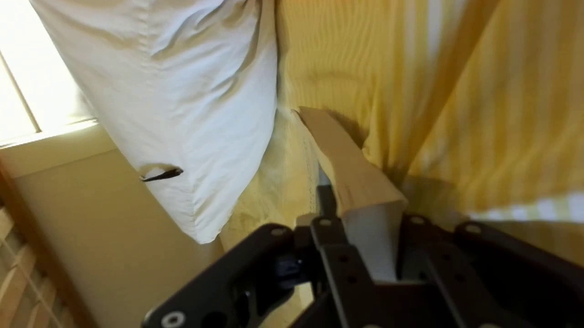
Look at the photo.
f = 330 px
Q: How far is the bedspread at (x=524, y=114) away from the spot at pixel (x=330, y=100), in mm?
A: 155
Q: Between the spot at pixel (x=160, y=134) and the spot at pixel (x=238, y=98), how far is it, in mm?
A: 103
Q: How far apart, point to point, are the spot at pixel (x=291, y=203) and the spot at pixel (x=113, y=85), in mm?
A: 273
Q: How far do you reckon the spot at pixel (x=189, y=250) is from the spot at pixel (x=441, y=45), in mm?
A: 1520
Q: From where the camera is, is the spot at pixel (x=330, y=100) the more distant one compared to the bedspread at (x=524, y=114)? Yes or no?
A: yes
